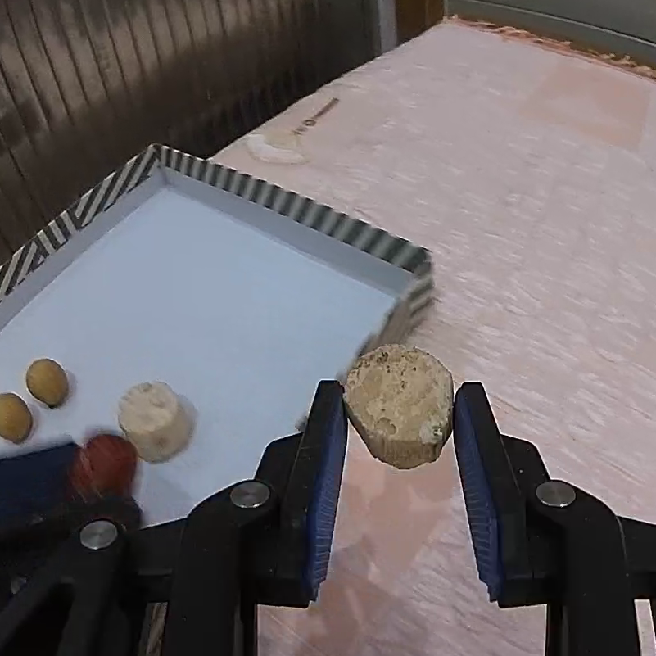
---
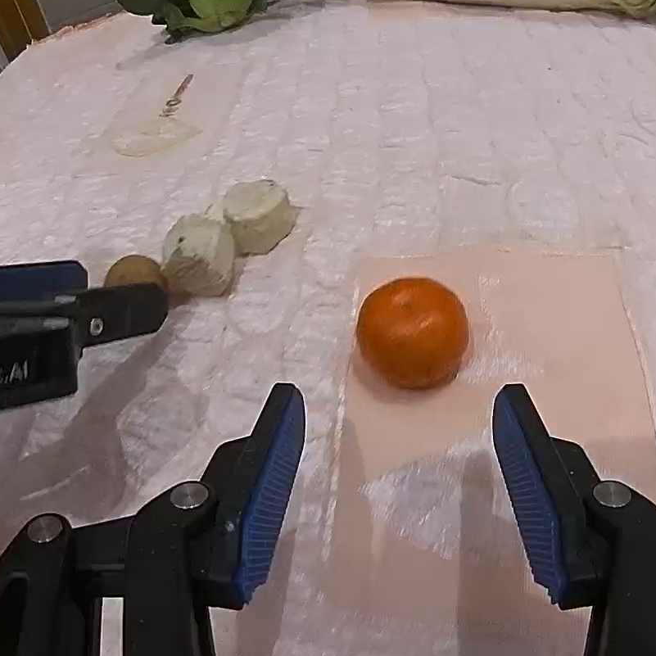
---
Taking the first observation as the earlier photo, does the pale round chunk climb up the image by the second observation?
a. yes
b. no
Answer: a.
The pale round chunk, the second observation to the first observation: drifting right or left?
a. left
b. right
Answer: b.
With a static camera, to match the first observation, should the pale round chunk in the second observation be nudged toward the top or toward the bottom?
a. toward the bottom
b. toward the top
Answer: a.
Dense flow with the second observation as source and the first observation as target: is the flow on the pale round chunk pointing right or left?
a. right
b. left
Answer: a.
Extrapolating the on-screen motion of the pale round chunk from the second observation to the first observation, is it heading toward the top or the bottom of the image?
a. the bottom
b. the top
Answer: a.
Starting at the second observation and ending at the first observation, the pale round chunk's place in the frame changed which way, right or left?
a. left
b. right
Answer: b.
